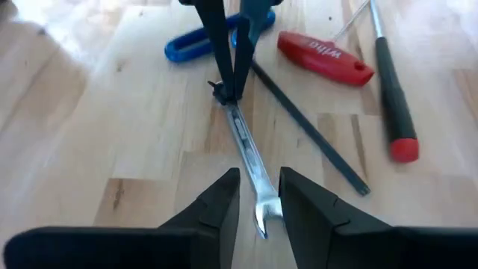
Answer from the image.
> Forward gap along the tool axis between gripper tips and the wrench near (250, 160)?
Close to 0.033 m.
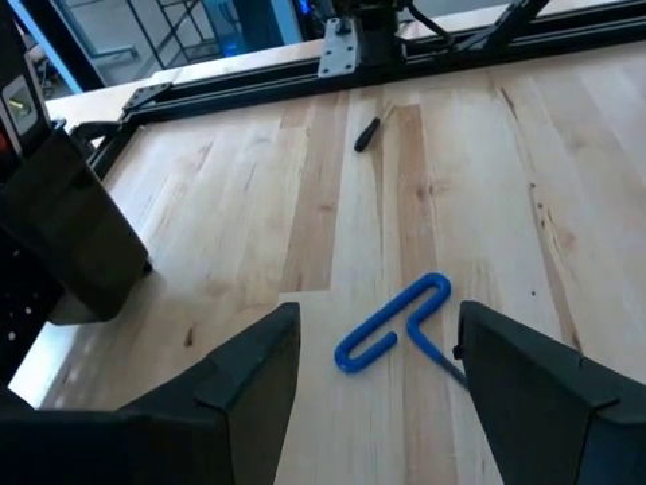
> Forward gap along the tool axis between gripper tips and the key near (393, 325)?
Close to 0.186 m.
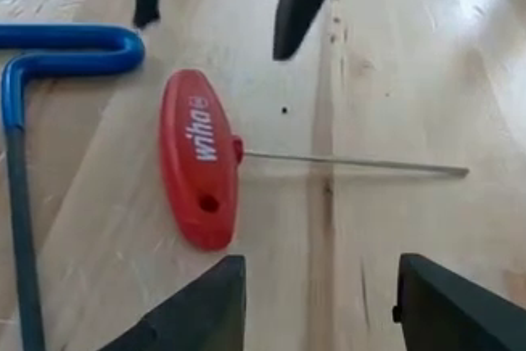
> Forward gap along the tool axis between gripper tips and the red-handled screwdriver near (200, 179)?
Close to 0.054 m.
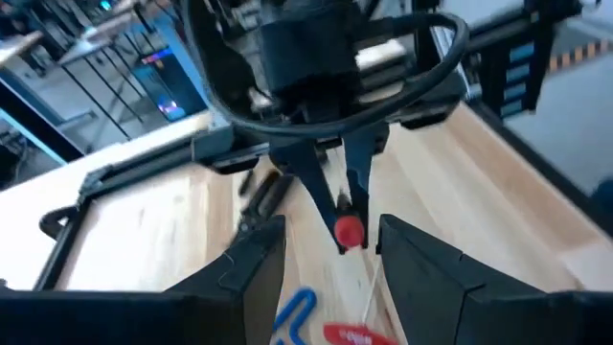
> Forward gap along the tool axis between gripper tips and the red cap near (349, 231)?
Close to 0.031 m.
